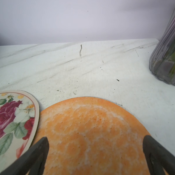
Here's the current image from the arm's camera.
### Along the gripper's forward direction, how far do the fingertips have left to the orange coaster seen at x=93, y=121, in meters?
0.059

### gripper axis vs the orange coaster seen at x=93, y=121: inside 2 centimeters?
no

